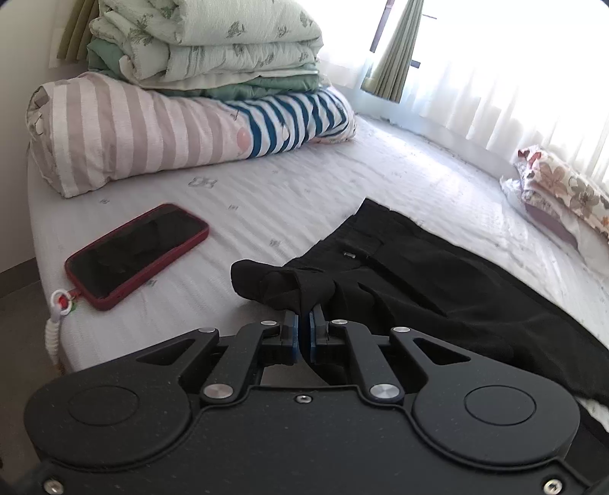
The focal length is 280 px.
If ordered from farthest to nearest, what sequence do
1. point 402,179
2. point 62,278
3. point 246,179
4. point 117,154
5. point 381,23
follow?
point 381,23
point 402,179
point 246,179
point 117,154
point 62,278

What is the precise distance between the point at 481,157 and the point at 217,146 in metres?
1.510

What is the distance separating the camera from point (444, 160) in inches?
46.67

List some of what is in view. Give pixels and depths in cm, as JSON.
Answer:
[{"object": "striped pillow", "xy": [182, 114], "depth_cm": 37.9}, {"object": "red-cased phone", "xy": [137, 249], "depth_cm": 25.2}]

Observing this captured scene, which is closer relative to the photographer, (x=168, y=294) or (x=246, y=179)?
(x=168, y=294)

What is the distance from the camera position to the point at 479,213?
70.7cm

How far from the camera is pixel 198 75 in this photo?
15.84 inches

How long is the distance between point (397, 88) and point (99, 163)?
157.3 centimetres

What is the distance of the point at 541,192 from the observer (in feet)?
2.774

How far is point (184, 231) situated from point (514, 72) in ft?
5.697

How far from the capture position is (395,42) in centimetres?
123.8

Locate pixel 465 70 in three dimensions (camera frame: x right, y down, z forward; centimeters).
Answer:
(91.1, -95.2, 119.7)

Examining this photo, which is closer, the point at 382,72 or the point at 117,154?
the point at 117,154

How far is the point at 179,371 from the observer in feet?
0.210

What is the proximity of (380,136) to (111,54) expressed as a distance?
3.434 ft

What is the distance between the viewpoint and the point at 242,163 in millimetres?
511

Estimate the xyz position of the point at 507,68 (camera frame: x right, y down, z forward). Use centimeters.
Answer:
(112.0, -94.2, 103.9)

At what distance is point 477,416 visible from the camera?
0.044 m
